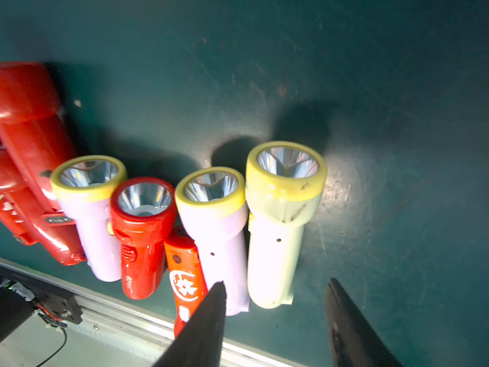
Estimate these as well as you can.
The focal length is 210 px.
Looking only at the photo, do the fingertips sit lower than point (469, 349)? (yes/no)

No

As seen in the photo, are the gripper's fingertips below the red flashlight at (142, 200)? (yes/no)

Yes

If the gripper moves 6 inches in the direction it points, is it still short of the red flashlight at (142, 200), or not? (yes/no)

No

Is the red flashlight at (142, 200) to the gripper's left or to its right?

Left

